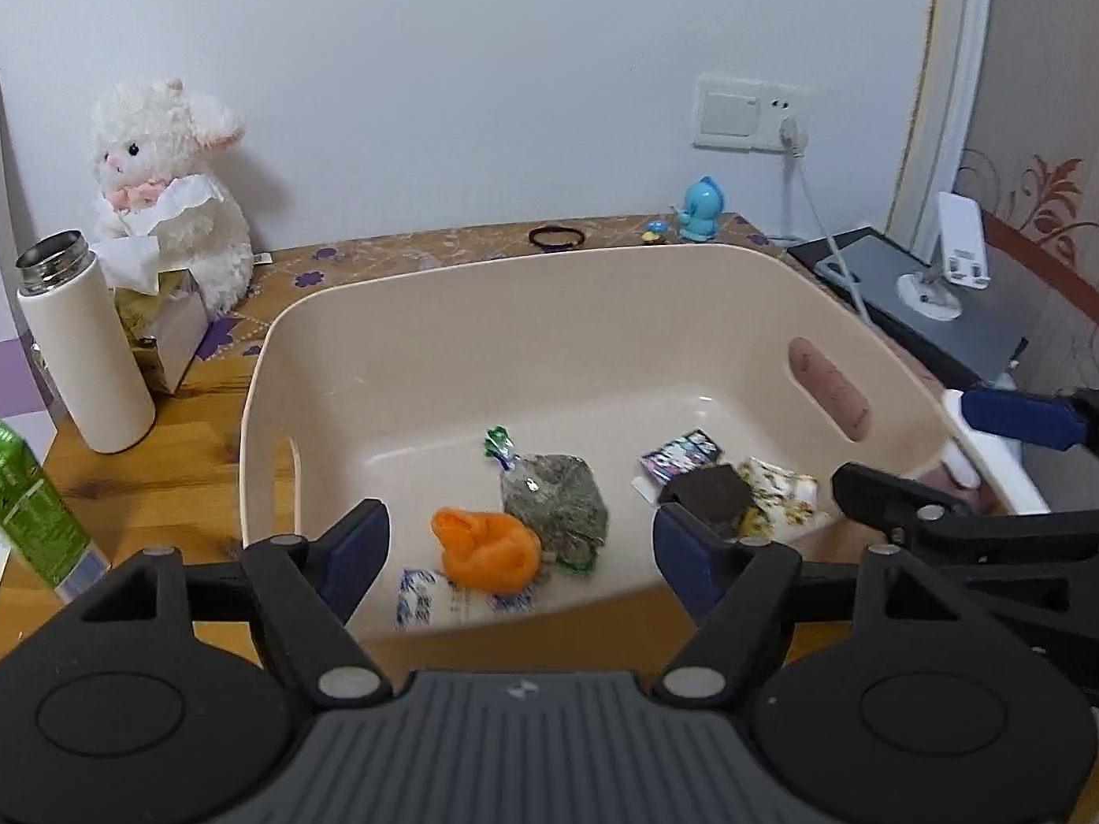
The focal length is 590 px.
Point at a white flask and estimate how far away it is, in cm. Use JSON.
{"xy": [86, 346], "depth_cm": 30.4}
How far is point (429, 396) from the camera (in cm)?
35.3
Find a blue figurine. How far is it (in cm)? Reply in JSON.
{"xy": [704, 209], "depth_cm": 61.0}
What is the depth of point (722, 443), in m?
0.375
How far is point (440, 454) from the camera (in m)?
0.362
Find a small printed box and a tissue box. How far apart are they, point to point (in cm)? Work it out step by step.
Small printed box: at (681, 454), depth: about 33.4 cm
Tissue box: at (161, 322), depth: about 39.1 cm
Difference across the image: about 38.2 cm
Depth difference = 39.1 - 33.4 = 5.7 cm
Distance = sqrt(difference across the image^2 + depth difference^2) = sqrt(38.2^2 + 5.7^2) = 38.6 cm
